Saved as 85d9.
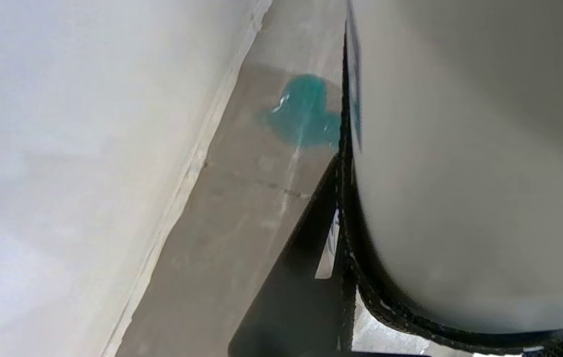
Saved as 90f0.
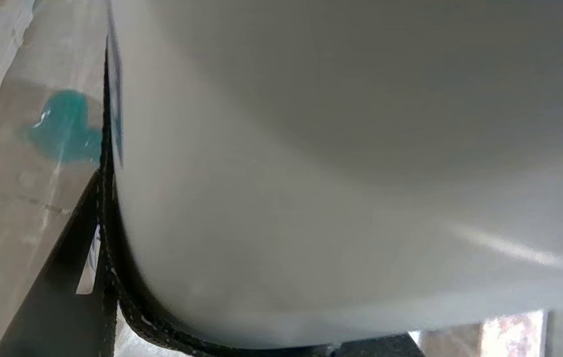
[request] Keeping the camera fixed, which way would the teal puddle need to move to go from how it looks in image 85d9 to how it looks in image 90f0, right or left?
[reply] Left.
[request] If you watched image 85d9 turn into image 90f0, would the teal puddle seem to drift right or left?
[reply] Left.
